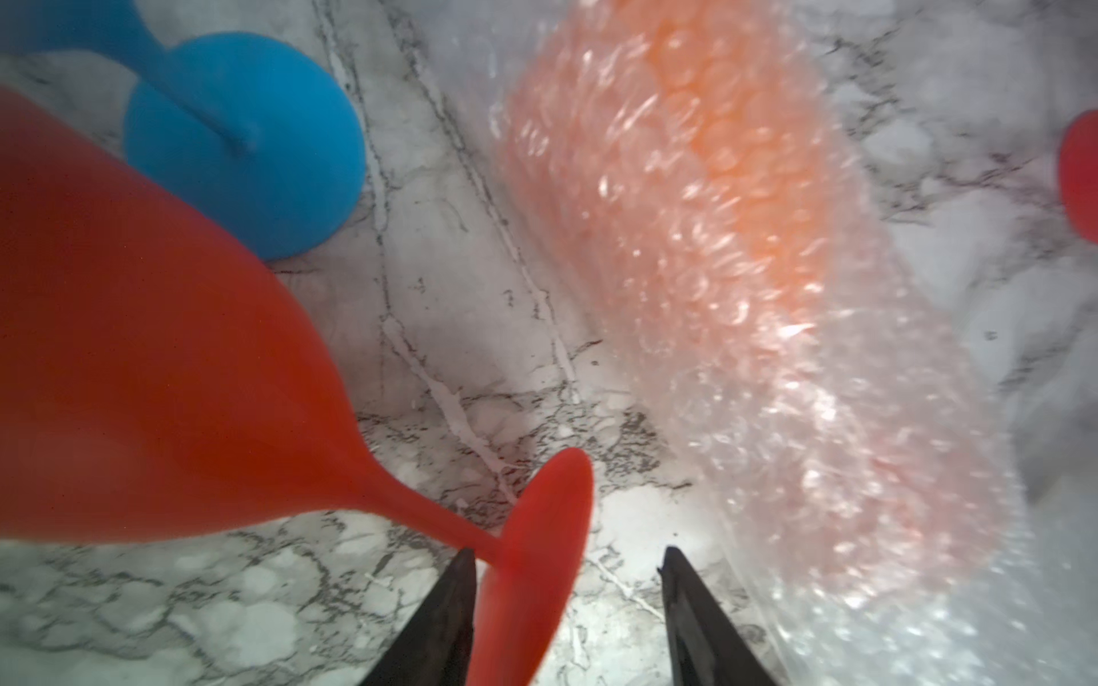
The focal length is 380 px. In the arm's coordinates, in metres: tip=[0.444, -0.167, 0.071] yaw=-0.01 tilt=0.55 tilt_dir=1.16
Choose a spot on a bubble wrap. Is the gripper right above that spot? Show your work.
Bubble wrap: pixel (649, 122)
Going straight down, the gripper lands at: (525, 488)
Error right in the image ≈ 0.015 m
Error up in the image ≈ 0.095 m
Image right, in the arm's axes = (cos(yaw), sin(yaw)) = (cos(-0.01), sin(-0.01)) = (1.000, -0.010)
Image up, in the arm's axes = (-sin(yaw), cos(yaw)) = (0.010, 1.000)
Move = error right · image right + error up · image up = 0.015 · (1.000, -0.010) + 0.095 · (0.010, 1.000) = (0.016, 0.095) m
Target = tip + move = (0.444, -0.167) + (0.016, 0.095) = (0.460, -0.072) m
Distance to move = √(0.016² + 0.095²) = 0.096 m
Lined up (within 0.02 m)? 0.096 ≥ 0.02, so no
